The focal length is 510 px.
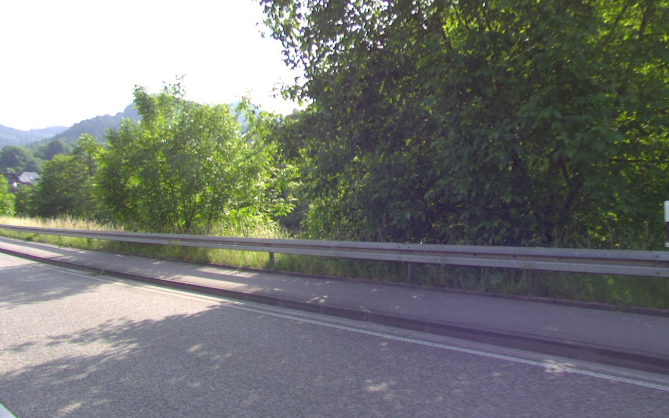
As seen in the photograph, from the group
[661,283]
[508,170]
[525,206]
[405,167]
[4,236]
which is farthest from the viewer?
[4,236]

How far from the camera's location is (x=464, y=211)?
9403 mm

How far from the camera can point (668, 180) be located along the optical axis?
25.1 feet

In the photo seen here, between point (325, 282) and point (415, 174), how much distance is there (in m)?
2.65

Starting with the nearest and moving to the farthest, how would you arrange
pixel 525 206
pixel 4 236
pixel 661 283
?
1. pixel 661 283
2. pixel 525 206
3. pixel 4 236

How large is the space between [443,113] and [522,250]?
3.06 meters

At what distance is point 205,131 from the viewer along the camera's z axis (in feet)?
53.9

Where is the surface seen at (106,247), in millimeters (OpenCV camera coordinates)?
(-7964, 1311, 18620)

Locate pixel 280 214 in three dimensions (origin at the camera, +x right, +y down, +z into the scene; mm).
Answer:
(-1993, 187, 19462)

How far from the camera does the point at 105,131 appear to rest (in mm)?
17533

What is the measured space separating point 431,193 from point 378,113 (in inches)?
80.8

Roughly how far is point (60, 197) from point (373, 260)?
274 feet

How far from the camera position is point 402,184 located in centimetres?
970

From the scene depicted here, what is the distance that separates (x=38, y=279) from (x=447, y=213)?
10483 millimetres

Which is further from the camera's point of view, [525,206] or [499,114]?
[525,206]

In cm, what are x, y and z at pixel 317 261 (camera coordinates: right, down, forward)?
(-33, 105, 1059)

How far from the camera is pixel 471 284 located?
25.9ft

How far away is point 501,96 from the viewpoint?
863cm

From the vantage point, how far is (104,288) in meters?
11.5

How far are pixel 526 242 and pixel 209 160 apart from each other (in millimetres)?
11313

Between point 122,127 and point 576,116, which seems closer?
point 576,116

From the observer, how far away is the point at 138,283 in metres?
12.5

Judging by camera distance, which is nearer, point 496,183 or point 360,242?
point 496,183
